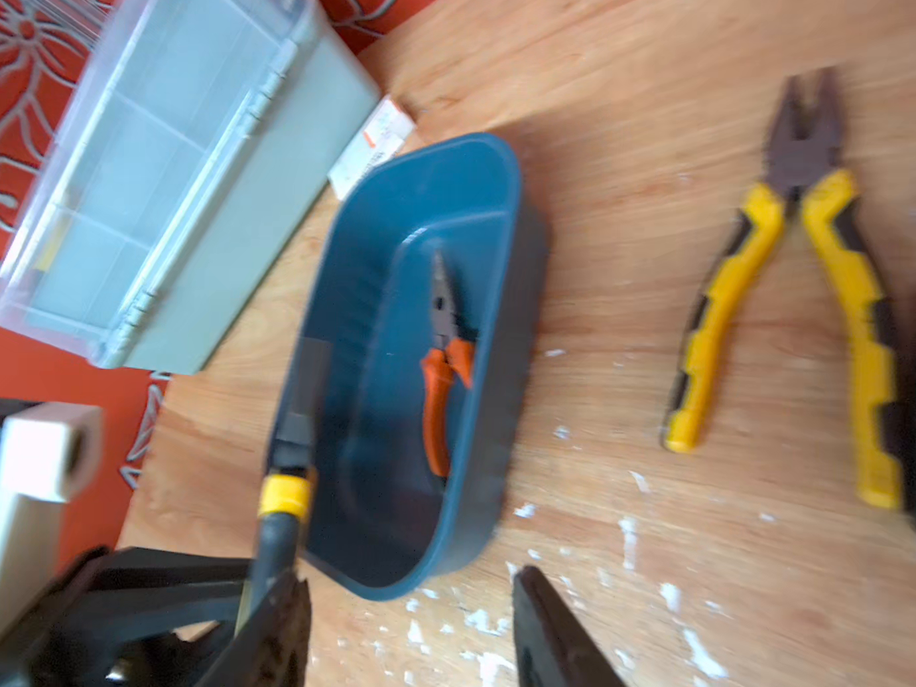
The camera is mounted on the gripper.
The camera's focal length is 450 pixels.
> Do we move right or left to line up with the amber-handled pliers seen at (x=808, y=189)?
right
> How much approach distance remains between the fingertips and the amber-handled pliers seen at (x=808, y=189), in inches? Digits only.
5.2
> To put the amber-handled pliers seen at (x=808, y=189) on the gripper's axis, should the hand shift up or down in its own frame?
up
